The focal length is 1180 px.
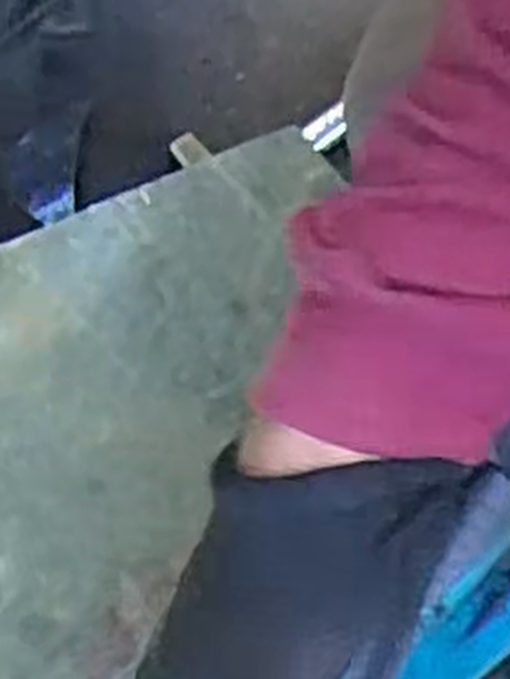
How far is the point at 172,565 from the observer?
0.435 meters

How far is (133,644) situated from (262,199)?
228mm

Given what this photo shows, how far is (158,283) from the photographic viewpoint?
1.680 ft

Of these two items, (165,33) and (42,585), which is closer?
(42,585)

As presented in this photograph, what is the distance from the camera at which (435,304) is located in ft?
0.932

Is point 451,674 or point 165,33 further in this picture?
point 165,33

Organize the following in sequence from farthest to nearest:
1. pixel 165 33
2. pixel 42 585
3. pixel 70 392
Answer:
pixel 165 33
pixel 70 392
pixel 42 585

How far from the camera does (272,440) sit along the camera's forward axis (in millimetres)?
301

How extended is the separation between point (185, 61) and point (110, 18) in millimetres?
56

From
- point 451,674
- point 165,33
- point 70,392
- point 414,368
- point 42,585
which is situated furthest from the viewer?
point 165,33

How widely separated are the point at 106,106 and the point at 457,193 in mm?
525

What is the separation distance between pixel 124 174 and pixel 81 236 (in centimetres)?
26.9

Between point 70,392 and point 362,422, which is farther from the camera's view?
point 70,392

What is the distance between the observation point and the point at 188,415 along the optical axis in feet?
1.570

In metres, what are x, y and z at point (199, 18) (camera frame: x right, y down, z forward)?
(-0.038, -0.209, 0.816)

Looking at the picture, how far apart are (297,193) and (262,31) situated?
0.951 ft

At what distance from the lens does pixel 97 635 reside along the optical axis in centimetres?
40.7

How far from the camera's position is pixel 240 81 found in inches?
31.55

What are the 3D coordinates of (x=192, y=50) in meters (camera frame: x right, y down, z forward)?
(-0.042, -0.187, 0.808)

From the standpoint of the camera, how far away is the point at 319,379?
0.968ft

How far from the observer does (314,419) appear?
295mm

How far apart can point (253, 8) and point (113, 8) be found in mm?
93

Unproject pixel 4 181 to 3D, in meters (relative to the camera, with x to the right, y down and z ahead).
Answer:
(-0.157, -0.098, 0.750)
